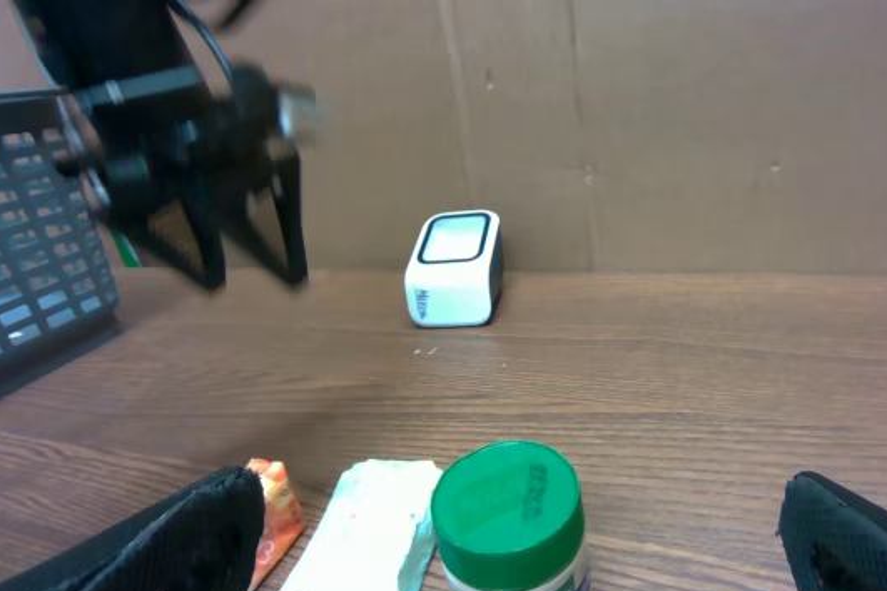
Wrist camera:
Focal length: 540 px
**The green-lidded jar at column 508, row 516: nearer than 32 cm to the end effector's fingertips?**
yep

